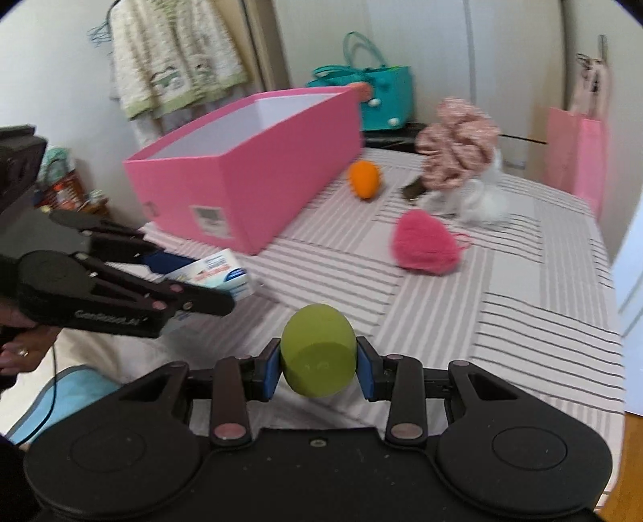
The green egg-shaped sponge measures 0.033 m across.
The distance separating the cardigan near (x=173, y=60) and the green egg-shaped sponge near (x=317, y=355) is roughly 1.275 m.
